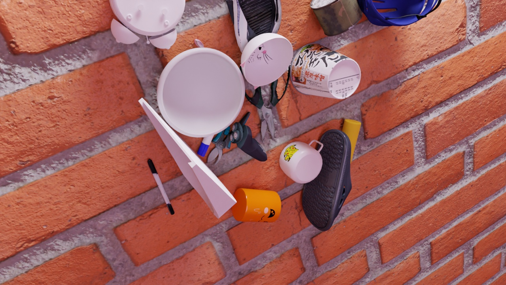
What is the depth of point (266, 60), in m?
0.720
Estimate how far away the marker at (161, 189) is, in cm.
79.9
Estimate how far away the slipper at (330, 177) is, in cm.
95.2
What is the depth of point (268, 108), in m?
0.831
